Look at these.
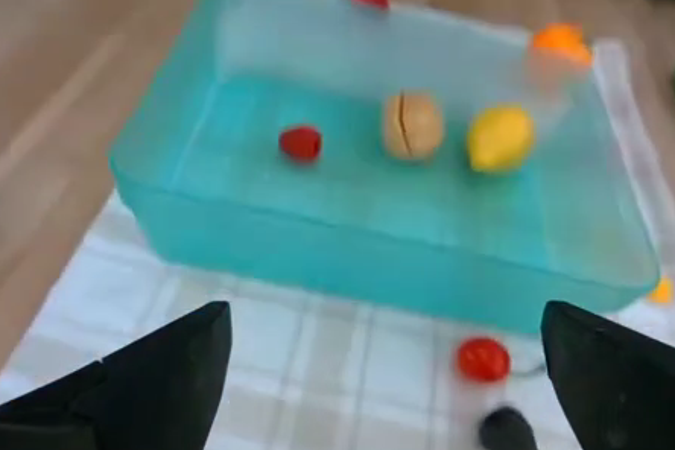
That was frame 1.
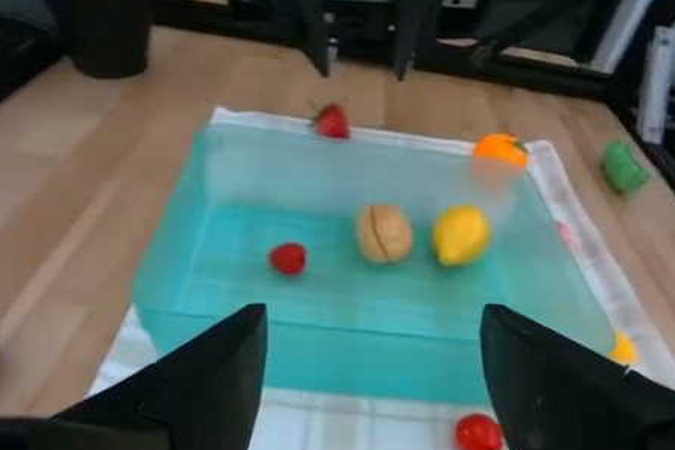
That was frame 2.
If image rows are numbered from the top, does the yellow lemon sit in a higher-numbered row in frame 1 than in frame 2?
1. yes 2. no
2
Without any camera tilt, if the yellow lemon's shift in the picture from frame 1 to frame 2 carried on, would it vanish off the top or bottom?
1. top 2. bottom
2
